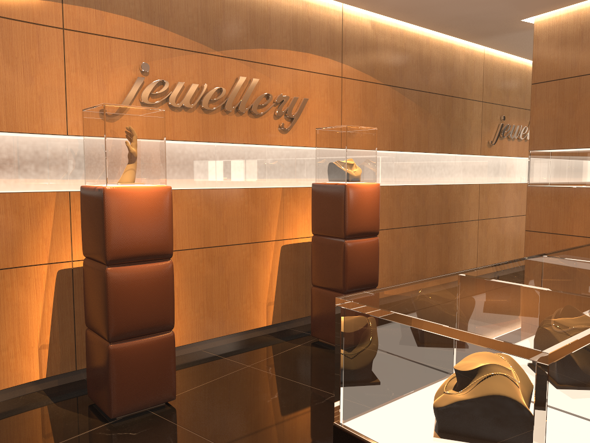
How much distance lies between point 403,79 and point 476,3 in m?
1.15

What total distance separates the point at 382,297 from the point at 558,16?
5344mm

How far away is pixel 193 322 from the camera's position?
4.46m

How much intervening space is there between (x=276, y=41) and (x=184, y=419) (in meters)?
3.37

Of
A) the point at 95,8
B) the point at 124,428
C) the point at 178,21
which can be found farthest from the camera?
the point at 178,21

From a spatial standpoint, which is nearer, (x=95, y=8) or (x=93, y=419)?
(x=93, y=419)

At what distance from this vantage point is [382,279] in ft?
19.9

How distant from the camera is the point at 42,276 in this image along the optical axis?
3.64 m

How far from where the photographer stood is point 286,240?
5066 mm

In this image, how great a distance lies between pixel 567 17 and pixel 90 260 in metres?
5.26

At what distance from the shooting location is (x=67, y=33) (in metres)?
3.64

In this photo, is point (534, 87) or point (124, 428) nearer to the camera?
point (124, 428)

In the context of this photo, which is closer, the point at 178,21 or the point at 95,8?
the point at 95,8

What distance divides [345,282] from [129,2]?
2.86m

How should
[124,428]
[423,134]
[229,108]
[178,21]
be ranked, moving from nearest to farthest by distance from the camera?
[124,428] → [178,21] → [229,108] → [423,134]

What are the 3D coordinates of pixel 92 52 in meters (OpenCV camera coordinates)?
(-1.49, -1.24, 3.76)

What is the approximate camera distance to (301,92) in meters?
5.06

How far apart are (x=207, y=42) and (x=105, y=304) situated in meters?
2.39

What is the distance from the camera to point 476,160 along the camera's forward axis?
23.6 ft

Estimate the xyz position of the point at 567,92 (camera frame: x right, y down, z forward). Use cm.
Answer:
(289, -137, 542)

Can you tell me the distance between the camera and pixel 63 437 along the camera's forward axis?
121 inches

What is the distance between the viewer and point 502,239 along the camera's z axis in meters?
7.81

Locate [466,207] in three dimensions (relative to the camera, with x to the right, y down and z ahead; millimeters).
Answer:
(2393, -196, 7109)
